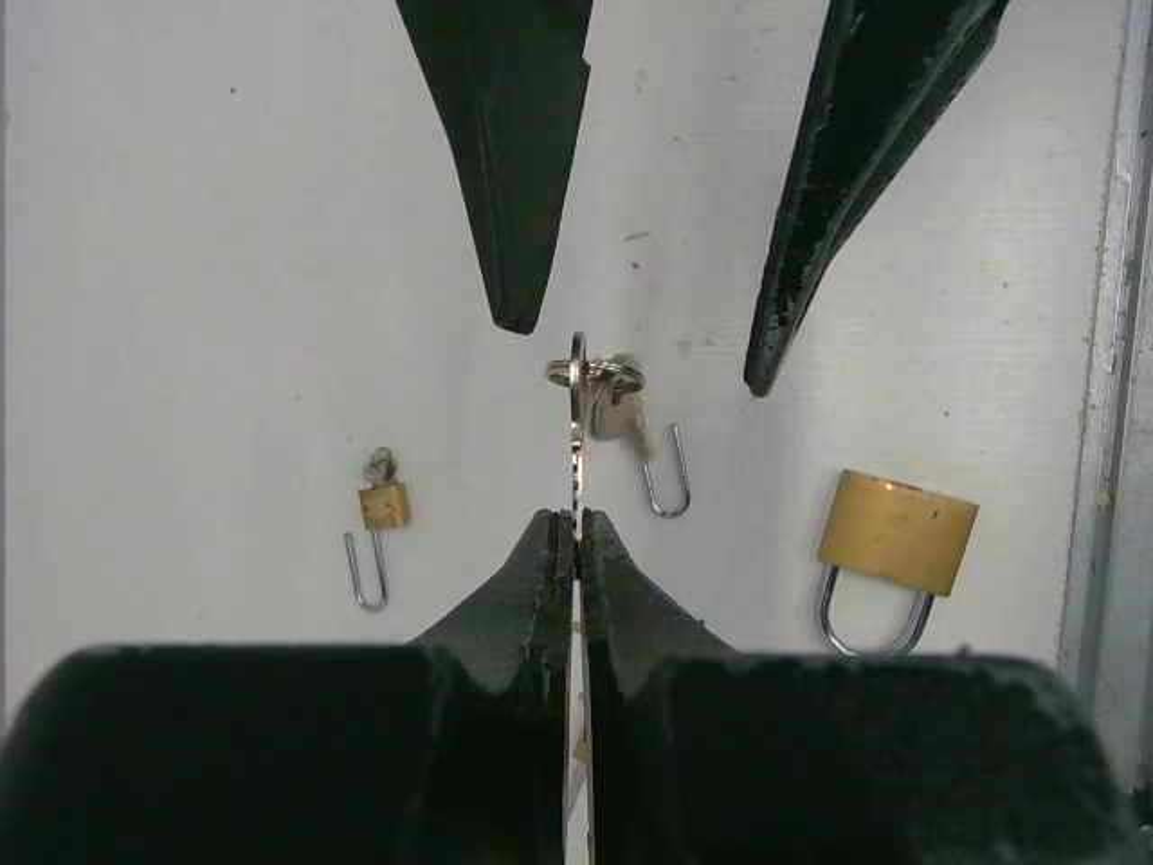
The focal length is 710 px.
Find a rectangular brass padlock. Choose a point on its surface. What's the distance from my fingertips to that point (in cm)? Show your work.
Where the fingertips would meet: at (577, 525), depth ≈ 14.9 cm
Rectangular brass padlock: at (898, 532), depth ≈ 35.8 cm
Ahead = object depth − fingertip depth = 35.8 − 14.9 = 20.9 cm
Right of the fingertips ≈ 16.3 cm
Down from the fingertips ≈ 2.9 cm
Distance = √(ahead² + right² + down²) = √(20.9² + 16.3² + 2.9²) = 26.7 cm
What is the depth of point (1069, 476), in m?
0.35
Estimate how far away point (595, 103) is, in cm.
40.0
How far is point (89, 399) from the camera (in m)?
0.50
